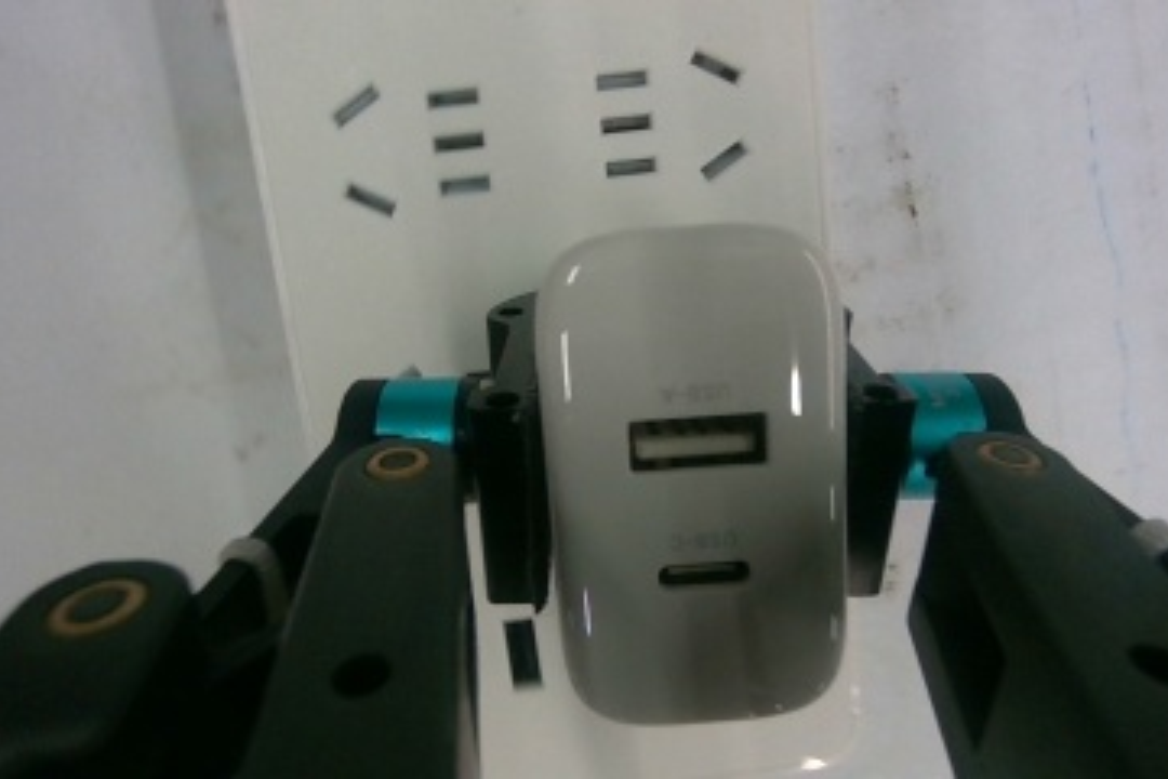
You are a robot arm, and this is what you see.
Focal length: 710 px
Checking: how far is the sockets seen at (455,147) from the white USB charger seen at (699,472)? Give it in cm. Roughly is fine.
My estimate is 6 cm.
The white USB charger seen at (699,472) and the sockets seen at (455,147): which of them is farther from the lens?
The sockets is the farther one.
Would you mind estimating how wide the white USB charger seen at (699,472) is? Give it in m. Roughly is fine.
0.03 m or so.
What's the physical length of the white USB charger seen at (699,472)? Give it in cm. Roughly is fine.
Best guess, 6 cm.
